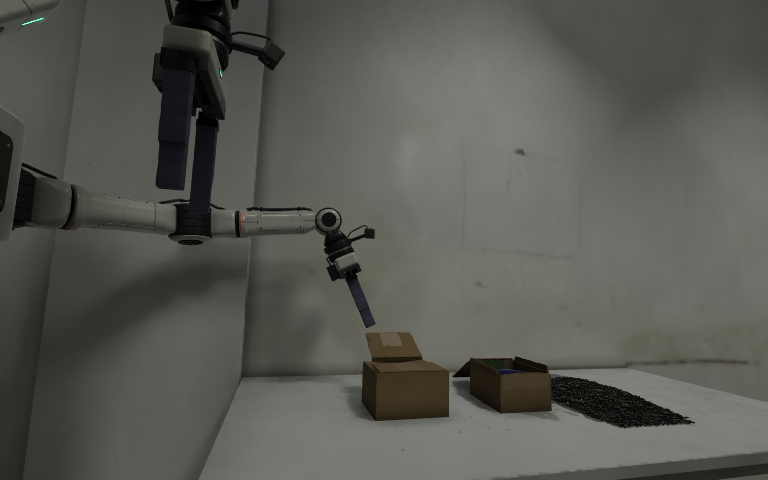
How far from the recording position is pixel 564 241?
1.27m

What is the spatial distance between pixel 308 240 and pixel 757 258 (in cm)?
167.9

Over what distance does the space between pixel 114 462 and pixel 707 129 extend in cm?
214.0

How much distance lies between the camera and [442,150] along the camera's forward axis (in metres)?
1.20

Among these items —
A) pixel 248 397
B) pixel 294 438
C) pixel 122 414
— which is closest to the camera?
pixel 294 438

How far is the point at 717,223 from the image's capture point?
144.7cm

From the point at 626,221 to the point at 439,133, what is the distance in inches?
28.75

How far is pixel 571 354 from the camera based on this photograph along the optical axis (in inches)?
48.55

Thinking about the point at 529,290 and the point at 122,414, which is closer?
the point at 122,414

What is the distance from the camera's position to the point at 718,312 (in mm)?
1403

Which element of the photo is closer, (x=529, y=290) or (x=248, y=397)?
(x=248, y=397)

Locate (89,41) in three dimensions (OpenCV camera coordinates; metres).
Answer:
(-0.711, -0.479, 0.940)

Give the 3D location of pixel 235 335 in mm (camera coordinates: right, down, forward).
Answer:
(-363, 233, 951)

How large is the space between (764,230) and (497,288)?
3.870 ft

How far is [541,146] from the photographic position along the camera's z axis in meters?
1.29

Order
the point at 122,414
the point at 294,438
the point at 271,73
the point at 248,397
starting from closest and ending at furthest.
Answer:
1. the point at 294,438
2. the point at 248,397
3. the point at 122,414
4. the point at 271,73

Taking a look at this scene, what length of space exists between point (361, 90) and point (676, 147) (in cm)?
118.6

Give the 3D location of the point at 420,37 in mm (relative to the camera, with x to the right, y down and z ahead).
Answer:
(114, -634, 1220)

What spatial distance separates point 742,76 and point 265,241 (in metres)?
1.95

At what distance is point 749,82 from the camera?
1.57 m

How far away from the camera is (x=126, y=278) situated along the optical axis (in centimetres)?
90.6

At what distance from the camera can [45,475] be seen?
2.718 ft

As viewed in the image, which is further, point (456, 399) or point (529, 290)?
point (529, 290)
